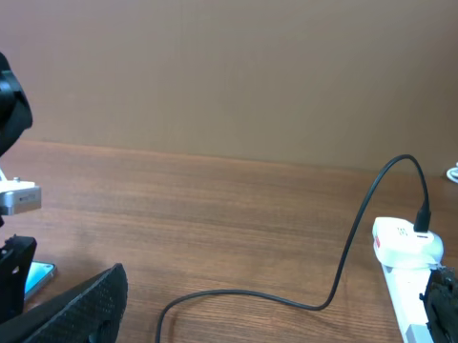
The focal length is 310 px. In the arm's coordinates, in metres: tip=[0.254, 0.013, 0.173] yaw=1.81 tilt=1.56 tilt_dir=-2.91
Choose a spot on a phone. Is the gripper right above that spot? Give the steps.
Phone: pixel (41, 274)
Spot straight below the gripper: below the picture
Offset right in the picture: about -0.231 m
Offset up in the picture: about 0.168 m
Picture right, in the arm's axes = (cos(yaw), sin(yaw)) = (cos(1.81), sin(1.81)) = (-0.237, 0.972)
Picture up, in the arm's axes = (-sin(yaw), cos(yaw)) = (-0.972, -0.237)
Move = offset right * picture right + offset up * picture up = -0.231 * (-0.237, 0.972) + 0.168 * (-0.972, -0.237) = (-0.109, -0.264) m
Goal = tip + move = (0.254, 0.013) + (-0.109, -0.264) = (0.145, -0.251) m
Distance to move = sqrt((-0.109)^2 + (-0.264)^2) = 0.286 m
Lined up (within 0.02 m)? 0.286 >= 0.02, so no
